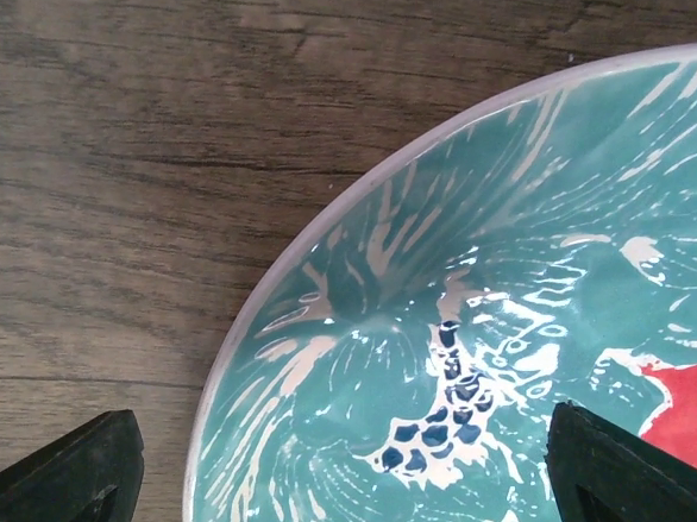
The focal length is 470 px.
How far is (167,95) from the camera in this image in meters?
0.10

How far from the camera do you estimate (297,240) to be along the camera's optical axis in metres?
0.08

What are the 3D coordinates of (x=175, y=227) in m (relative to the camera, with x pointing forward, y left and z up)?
(0.106, 0.040, 0.008)

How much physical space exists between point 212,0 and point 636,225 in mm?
103

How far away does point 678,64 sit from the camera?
0.08 meters

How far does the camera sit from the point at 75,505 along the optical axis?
72 mm

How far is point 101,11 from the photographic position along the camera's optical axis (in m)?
0.09

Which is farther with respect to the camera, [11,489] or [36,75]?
[36,75]

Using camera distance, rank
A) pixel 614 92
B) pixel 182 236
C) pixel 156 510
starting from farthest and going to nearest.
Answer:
pixel 156 510
pixel 182 236
pixel 614 92

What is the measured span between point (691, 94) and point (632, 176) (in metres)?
0.02

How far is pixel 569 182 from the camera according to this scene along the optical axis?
96 mm

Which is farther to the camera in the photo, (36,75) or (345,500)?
(345,500)

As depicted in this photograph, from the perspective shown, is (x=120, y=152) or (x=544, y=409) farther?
(x=544, y=409)

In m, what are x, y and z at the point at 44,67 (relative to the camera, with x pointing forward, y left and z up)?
(0.092, 0.061, 0.039)

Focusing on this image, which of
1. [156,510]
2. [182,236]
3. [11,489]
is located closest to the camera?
[11,489]

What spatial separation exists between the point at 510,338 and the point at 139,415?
9.9cm

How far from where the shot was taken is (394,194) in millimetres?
84

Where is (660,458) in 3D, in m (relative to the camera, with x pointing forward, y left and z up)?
(0.068, -0.046, -0.029)

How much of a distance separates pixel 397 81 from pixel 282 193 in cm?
3.5

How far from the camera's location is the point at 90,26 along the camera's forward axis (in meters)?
0.09

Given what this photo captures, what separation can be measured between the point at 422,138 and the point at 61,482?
0.258ft

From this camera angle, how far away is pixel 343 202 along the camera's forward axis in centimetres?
8.1

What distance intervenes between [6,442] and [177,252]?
72 millimetres
